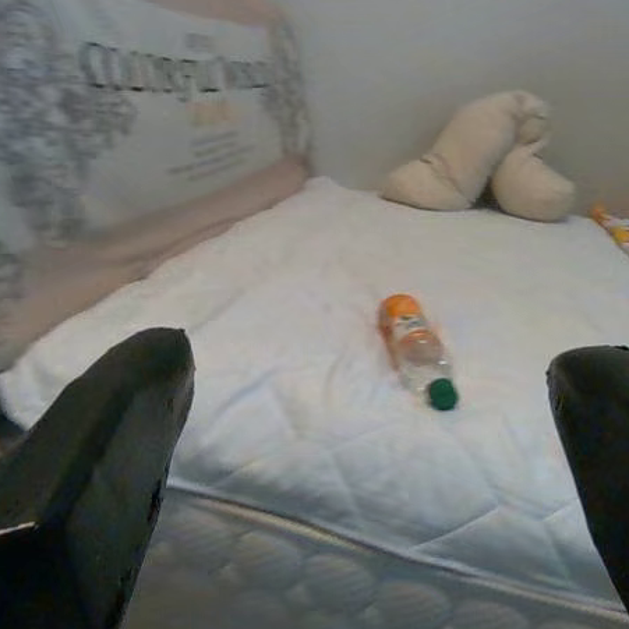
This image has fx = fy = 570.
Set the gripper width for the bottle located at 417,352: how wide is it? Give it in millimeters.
56 millimeters.
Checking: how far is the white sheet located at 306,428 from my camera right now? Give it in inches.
21.5 inches.
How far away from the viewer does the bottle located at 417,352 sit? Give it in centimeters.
62.6 centimeters.
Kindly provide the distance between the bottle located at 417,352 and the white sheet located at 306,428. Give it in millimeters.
159 millimeters.
